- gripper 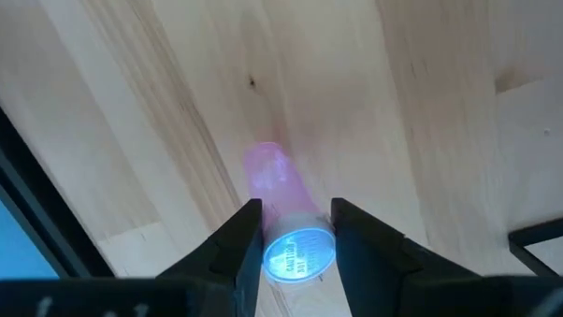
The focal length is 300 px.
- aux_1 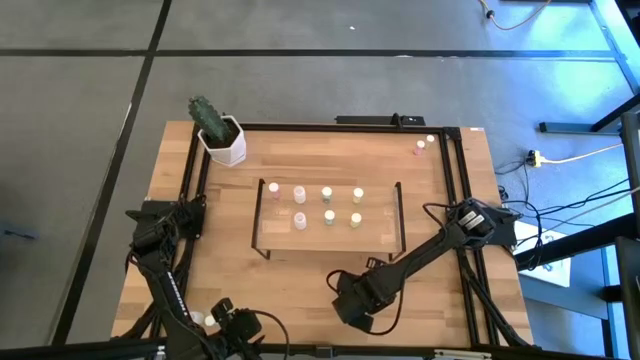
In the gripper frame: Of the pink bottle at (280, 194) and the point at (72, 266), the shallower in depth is the pink bottle at (280, 194).
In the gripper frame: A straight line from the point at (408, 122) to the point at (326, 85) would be 1.8 inches long.
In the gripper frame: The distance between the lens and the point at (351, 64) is 5.6 inches.
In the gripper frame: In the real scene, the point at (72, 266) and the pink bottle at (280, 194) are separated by 6.0 inches, point to point.
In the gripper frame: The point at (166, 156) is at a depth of 6.2 inches.
